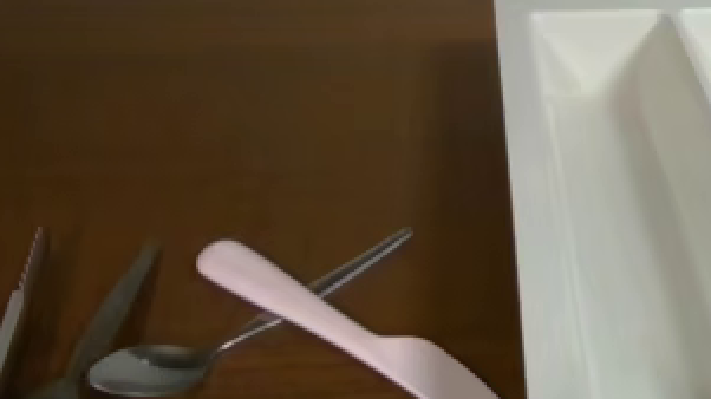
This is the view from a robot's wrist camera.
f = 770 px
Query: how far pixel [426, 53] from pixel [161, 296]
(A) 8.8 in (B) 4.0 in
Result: A
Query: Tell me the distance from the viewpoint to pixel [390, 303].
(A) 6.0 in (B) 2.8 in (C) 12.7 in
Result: C
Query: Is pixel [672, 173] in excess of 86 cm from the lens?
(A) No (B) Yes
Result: A
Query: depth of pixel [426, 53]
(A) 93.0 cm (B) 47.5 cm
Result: B
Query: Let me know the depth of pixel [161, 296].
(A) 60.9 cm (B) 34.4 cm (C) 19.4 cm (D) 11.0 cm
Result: B
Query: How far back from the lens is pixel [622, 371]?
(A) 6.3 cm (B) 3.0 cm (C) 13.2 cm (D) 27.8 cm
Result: D
